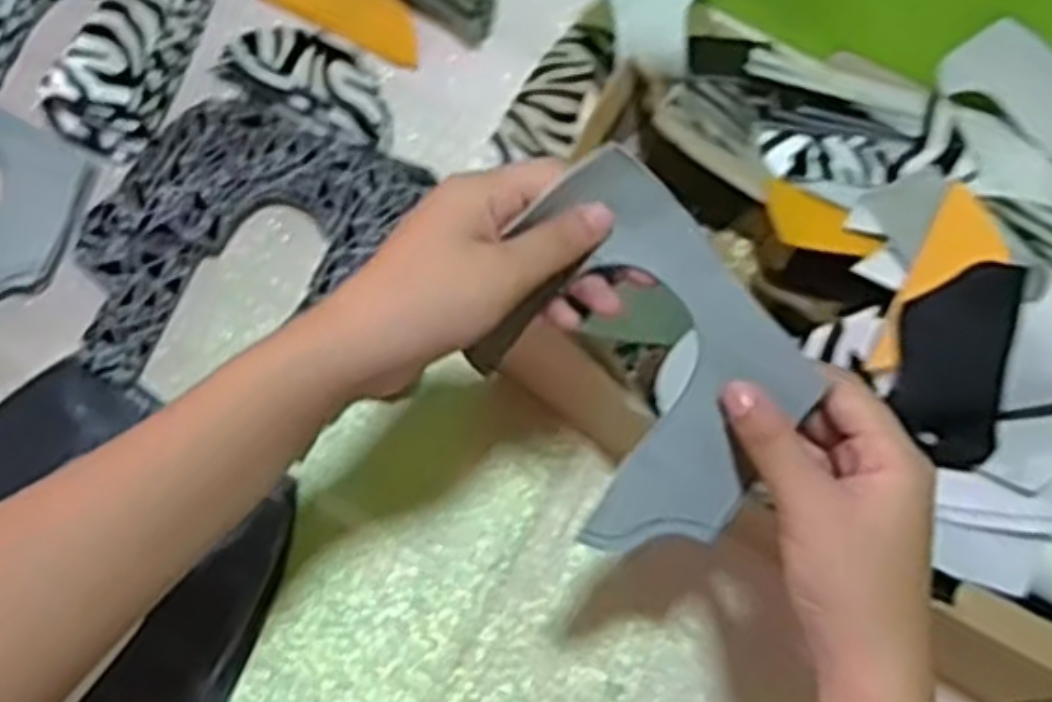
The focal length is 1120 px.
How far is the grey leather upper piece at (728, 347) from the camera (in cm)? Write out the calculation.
Endpoints: (514, 230), (741, 500)
Real size ≈ 13.3 cm
Apparent size = √((741 − 514)² + (500 − 230)²) = 353 px
Depth = focal length × real size ÷ apparent size = 1120 × 13.3 ÷ 353 = 42.2 cm
